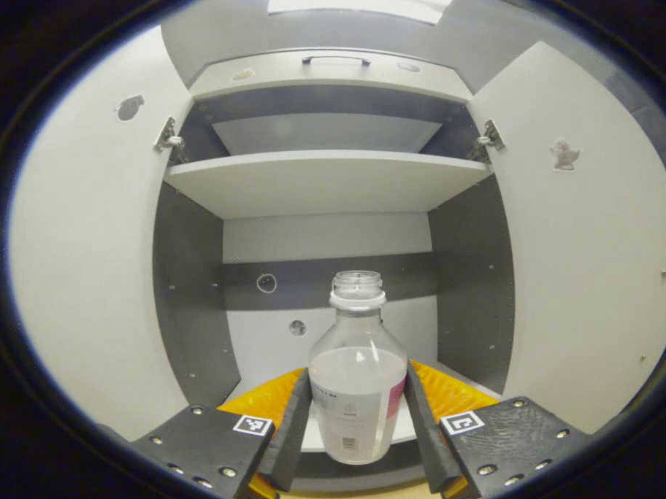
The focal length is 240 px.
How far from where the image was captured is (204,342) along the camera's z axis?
0.337 meters

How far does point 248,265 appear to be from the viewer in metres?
0.485

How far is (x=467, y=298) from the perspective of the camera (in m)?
0.393

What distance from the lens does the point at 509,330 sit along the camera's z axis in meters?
0.264

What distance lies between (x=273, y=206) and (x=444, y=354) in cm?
54.4

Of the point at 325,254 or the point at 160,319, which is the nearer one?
the point at 160,319

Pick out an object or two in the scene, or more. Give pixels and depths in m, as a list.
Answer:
- bottle [356,391]: 0.103 m
- open cabinet [327,176]: 0.325 m

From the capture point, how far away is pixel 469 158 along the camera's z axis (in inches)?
13.60

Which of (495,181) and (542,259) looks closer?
(542,259)

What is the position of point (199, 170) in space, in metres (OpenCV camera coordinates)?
(-0.179, -0.118, 0.258)

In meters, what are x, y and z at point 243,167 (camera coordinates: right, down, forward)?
(-0.119, -0.121, 0.273)

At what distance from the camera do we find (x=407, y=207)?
1.607ft

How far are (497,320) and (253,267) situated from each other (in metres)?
0.487

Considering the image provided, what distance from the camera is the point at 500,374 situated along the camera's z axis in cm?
26.0

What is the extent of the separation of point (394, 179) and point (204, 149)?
355mm

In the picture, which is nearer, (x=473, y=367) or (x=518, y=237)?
(x=518, y=237)

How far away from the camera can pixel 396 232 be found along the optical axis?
511 mm

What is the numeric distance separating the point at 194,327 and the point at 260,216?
0.972 feet
